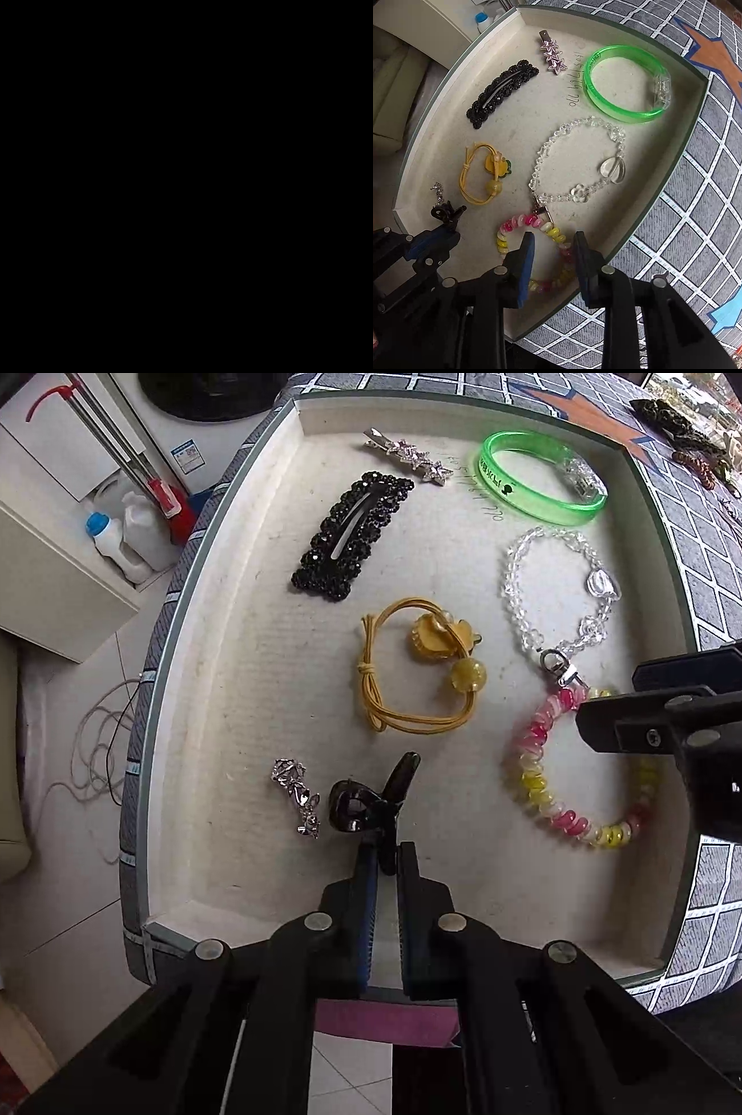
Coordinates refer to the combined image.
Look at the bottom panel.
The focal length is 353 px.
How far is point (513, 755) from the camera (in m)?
0.13
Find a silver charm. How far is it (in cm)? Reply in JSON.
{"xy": [296, 798], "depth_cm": 13.3}
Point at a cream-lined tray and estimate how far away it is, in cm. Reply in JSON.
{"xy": [162, 693], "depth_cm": 11.0}
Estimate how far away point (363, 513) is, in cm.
13.3
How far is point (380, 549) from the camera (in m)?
0.14
